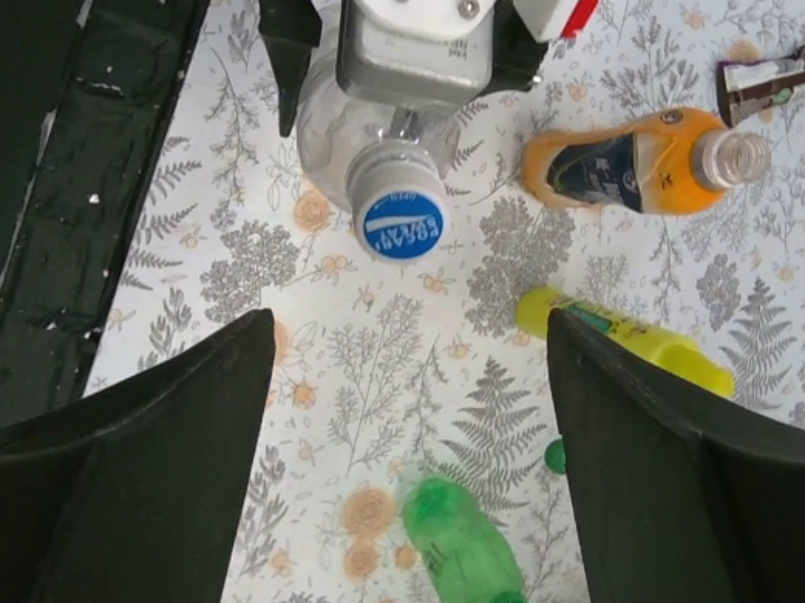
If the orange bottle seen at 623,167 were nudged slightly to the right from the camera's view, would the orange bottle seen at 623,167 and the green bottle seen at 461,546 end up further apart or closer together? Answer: further apart
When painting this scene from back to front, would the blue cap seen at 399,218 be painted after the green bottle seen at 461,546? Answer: yes
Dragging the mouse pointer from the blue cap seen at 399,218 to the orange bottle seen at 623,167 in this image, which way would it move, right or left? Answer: right
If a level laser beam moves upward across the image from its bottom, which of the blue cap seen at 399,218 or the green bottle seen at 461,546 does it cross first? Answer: the green bottle
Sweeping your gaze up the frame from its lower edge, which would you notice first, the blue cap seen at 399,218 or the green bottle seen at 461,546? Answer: the green bottle
